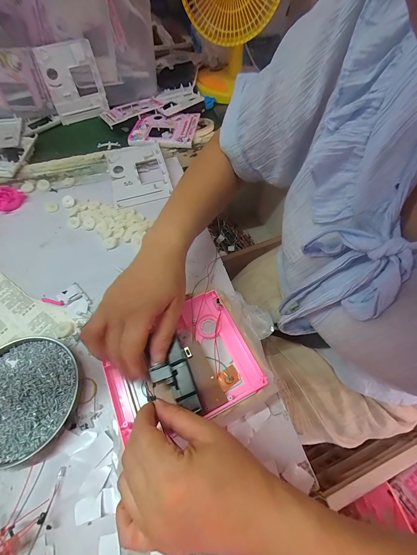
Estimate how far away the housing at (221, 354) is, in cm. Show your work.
Endpoints: (114, 411), (244, 335)
True size ~ 17.8 cm
Apparent size = sqrt((244 - 114)**2 + (411 - 335)**2) = 151 px
Focal length ~ 240 px
Distance from the camera = focal length * true size / apparent size = 240 * 17.8 / 151 = 28.3 cm
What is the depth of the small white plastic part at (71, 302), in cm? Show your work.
Endpoints: (66, 288), (87, 316)
True size ~ 5.2 cm
Apparent size = sqrt((87 - 66)**2 + (316 - 288)**2) = 35 px
Distance from the camera = focal length * true size / apparent size = 240 * 5.2 / 35 = 35.7 cm
